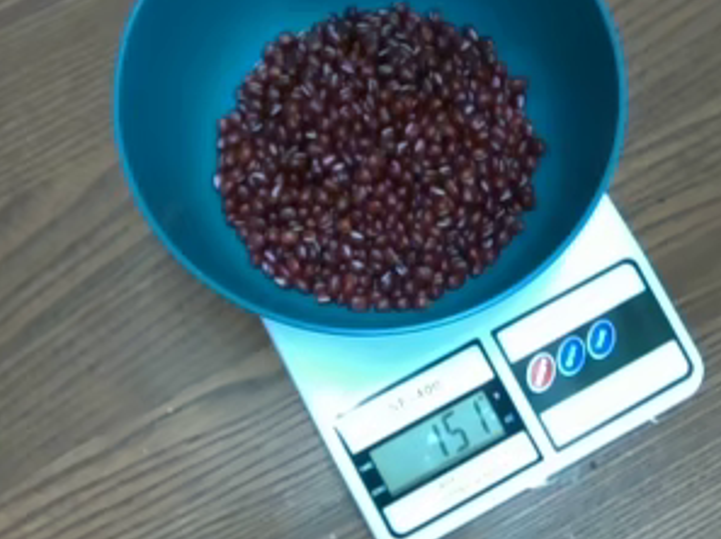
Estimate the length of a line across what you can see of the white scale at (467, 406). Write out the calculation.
Physical size ≈ 15.3 cm
Edge pixels: (325, 444), (655, 279)
Size in the image = sqrt((655 - 325)^2 + (444 - 279)^2) = 369 px
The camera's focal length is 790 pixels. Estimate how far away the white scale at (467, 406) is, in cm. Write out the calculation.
Distance = focal length * physical size / size in the image = 790 * 15.3 / 369 = 32.8 cm
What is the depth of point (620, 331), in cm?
32.8
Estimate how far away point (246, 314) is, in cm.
34.6
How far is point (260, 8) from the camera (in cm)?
31.0
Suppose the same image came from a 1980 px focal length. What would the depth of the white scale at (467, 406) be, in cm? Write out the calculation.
Distance = focal length * physical size / size in the image = 1980 * 15.3 / 369 = 82.1 cm
